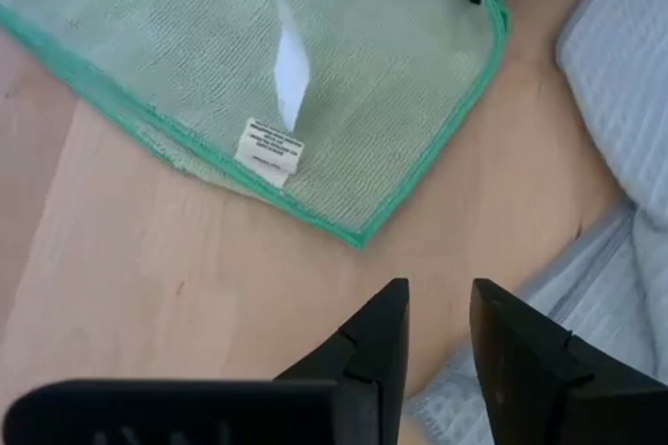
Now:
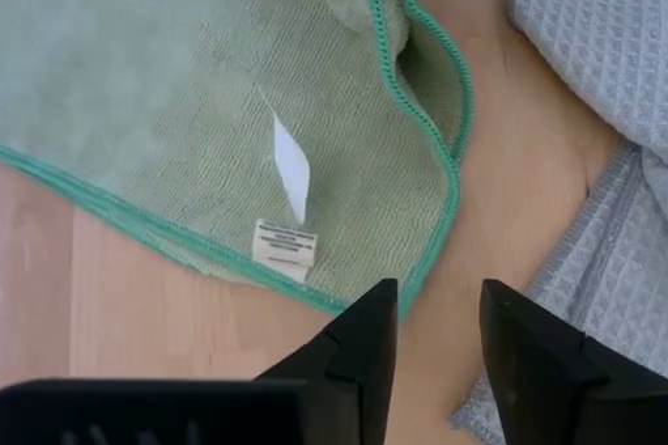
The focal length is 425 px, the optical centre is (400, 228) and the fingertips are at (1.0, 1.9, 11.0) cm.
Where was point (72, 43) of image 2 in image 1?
out of view
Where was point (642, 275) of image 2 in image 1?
[607, 318]
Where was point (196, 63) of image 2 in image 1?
out of view
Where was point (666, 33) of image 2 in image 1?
out of view
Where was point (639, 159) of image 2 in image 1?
[632, 217]
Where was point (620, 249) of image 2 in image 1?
[594, 290]
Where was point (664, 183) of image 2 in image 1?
[648, 244]
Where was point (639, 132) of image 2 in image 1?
[640, 193]
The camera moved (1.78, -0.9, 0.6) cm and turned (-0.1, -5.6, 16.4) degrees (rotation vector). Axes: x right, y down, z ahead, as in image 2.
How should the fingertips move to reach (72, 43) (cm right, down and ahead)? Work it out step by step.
Match in image 1: out of view, so can't triangulate
Depth by eye ≈ 21.5 cm
Right of the camera ≈ -16.9 cm
Down from the camera ≈ -9.5 cm
Offset = (right, down, depth) − fingertips = (-16.9, -9.5, 21.5) − (1.0, 1.9, 11.0) = (-17.9, -11.4, 10.5) cm
Between the fingers? no
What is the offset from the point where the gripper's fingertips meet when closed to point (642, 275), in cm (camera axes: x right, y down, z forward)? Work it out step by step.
Match in image 1: (607, 318)
Lens distortion: small
Without the rotation = (607, 318) rotated by (0.1, 5.6, -16.4) degrees = (679, 251)
Shift in x = 679 − 642 = 37 px
Pixels from centre = 679 − 400 = 279 px
Depth = (focal length × move right − pixels from centre × move ahead) / shift = (425 × 1.78 − 279 × 0.6) / 37 = (756.5 − 167.4) / 37 = 589.1 / 37 = 15.9 cm
Right of the camera = (x − centre x) × depth / focal length = (642 − 400) × 15.9 / 425 = 9.1 cm
Down from the camera = (y − centre y) × depth / focal length = (275 − 228) × 15.9 / 425 = 1.8 cm
Offset = (right, down, depth) − fingertips = (9.1, 1.8, 15.9) − (1.0, 1.9, 11.0) = (8.1, -0.1, 4.9) cm
Between the fingers? no
